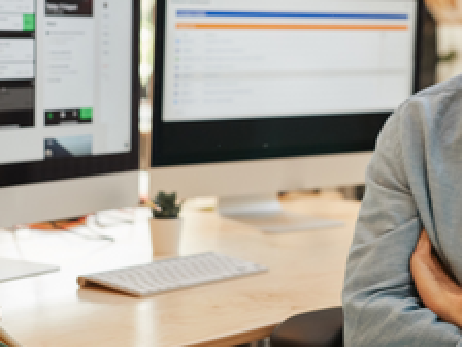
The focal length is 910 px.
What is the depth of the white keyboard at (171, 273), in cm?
156.8
